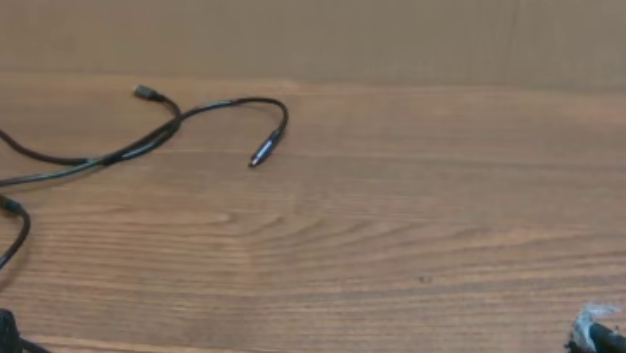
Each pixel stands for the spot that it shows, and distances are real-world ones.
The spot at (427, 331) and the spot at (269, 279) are 10.1 cm apart.
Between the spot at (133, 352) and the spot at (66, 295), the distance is 6.7 cm.
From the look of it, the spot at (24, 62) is 64.6 cm from the camera.
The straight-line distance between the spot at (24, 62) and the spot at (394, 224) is 49.7 cm.
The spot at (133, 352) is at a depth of 30.7 cm.
